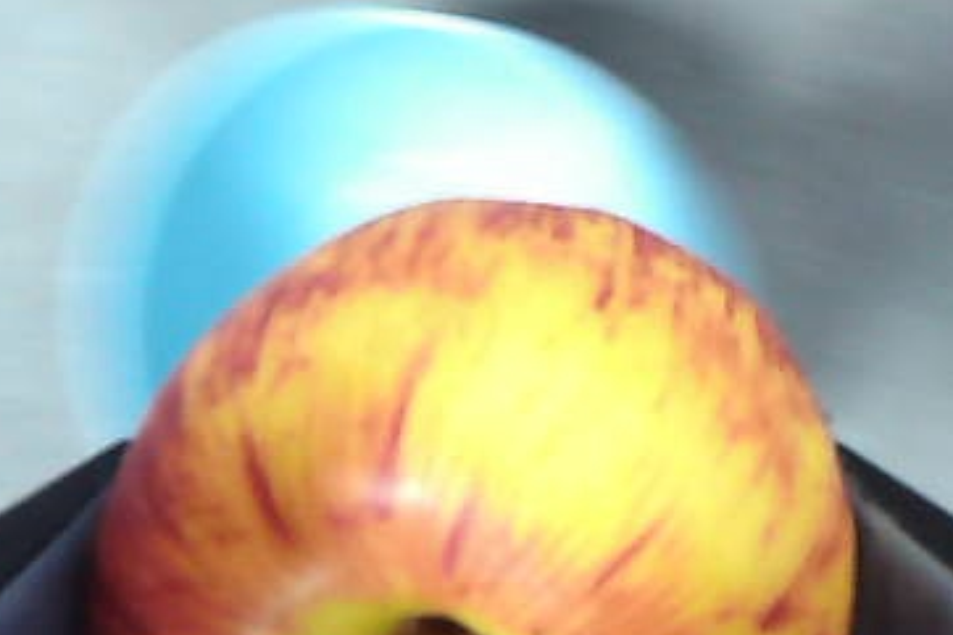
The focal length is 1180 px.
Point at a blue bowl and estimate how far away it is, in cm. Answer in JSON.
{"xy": [385, 180], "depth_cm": 26.8}
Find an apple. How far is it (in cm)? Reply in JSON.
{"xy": [480, 536], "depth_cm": 8.9}
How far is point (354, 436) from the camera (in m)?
0.091
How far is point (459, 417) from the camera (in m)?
0.090
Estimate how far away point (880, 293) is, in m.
0.245
